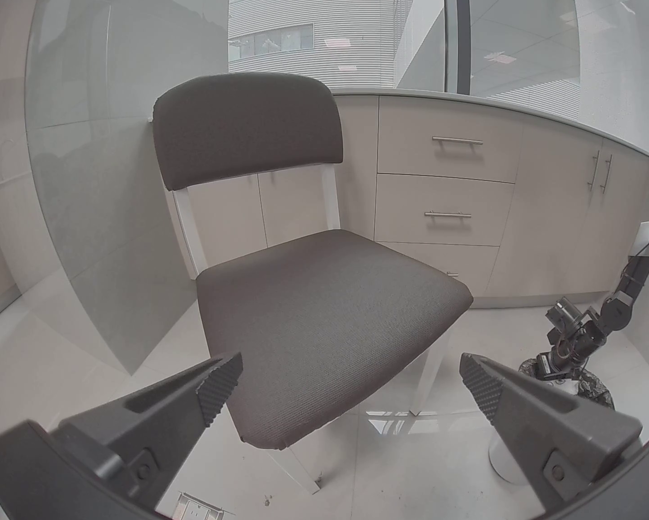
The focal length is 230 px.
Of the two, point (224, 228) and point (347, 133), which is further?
point (224, 228)

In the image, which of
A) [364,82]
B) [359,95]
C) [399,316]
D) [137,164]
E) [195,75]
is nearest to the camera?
[399,316]

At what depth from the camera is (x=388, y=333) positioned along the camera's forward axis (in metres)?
0.275

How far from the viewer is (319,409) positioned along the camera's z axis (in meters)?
0.200

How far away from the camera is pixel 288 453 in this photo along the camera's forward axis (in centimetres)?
50.5

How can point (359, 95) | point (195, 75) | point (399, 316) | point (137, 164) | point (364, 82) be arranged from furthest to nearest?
point (364, 82)
point (195, 75)
point (137, 164)
point (359, 95)
point (399, 316)

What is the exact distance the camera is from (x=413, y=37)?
0.774m

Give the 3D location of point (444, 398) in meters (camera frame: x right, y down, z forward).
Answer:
(0.347, 0.419, 0.589)

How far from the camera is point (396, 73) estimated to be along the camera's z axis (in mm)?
890

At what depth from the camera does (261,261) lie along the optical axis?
457mm

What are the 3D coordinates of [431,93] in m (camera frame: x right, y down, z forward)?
(0.281, -0.443, 0.492)

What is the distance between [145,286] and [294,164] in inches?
28.19

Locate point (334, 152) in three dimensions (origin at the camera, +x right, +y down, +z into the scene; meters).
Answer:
(0.022, -0.251, 0.514)

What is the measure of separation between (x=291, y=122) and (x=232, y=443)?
2.622 feet

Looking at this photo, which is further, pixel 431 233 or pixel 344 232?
pixel 431 233

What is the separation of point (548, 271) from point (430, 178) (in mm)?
654

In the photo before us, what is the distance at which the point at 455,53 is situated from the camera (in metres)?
0.695

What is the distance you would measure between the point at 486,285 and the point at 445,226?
12.62 inches

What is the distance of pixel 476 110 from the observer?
0.491 m

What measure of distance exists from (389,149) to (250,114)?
0.398 metres

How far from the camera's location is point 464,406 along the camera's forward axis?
55.3cm

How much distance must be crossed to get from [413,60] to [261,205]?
0.991m
